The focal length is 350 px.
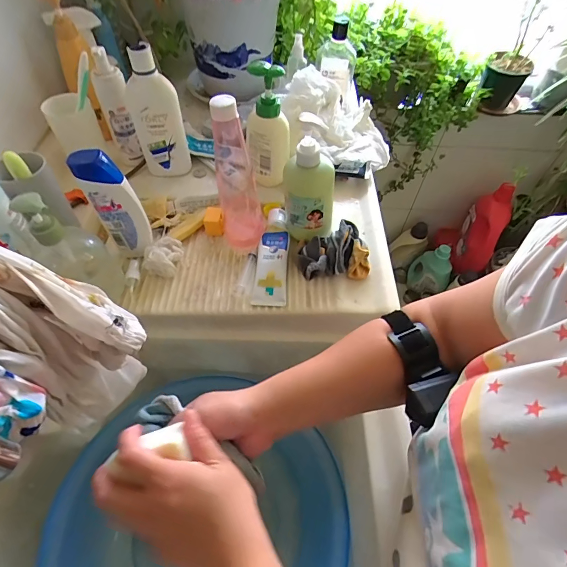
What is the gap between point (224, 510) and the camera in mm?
262

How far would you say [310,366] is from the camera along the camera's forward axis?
1.138ft

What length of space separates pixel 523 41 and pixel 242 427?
141.7 cm

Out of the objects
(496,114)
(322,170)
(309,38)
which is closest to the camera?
(322,170)

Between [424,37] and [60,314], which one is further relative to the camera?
[424,37]

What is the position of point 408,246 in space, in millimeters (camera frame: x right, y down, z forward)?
(596, -177, 1669)

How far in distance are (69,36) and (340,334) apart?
624 millimetres

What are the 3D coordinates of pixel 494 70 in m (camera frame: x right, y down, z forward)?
(0.699, -0.704, 1.158)

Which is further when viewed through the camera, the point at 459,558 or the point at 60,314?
the point at 60,314

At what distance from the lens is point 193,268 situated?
528mm

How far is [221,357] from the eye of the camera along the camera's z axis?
1.821 feet

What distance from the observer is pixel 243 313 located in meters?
0.482

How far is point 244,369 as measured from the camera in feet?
1.902

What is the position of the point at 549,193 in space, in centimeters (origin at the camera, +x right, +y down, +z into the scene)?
(105.1, -35.5, 138.1)

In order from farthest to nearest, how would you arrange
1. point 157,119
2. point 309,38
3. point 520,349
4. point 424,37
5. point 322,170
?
point 424,37 → point 309,38 → point 157,119 → point 322,170 → point 520,349

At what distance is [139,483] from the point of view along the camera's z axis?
0.879 ft

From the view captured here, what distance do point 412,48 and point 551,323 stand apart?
110.1cm

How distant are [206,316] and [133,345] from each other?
19.5 centimetres

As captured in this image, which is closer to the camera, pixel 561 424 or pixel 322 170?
pixel 561 424

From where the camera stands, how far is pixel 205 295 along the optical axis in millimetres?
493

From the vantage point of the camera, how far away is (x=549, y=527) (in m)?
0.183

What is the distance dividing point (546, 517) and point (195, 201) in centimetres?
56.1

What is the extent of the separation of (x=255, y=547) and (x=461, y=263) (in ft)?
4.954
